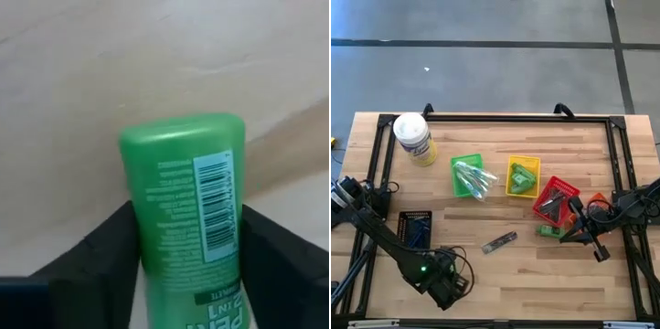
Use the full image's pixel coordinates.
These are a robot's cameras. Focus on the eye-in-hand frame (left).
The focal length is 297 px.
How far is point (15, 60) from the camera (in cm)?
7.7
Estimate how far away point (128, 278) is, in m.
0.08
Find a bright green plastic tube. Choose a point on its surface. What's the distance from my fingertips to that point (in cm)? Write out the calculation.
Where the fingertips would meet: pixel (183, 219), depth ≈ 11.0 cm
Bright green plastic tube: pixel (187, 201), depth ≈ 7.9 cm
Forward = object depth − fingertip depth = 7.9 − 11.0 = -3.1 cm
Right of the fingertips ≈ -0.2 cm
Down from the fingertips ≈ -1.0 cm
Total distance = √(forward² + right² + down²) = √((-3.1)² + (-0.2)² + (-1.0)²) = 3.3 cm
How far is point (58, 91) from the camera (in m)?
0.08
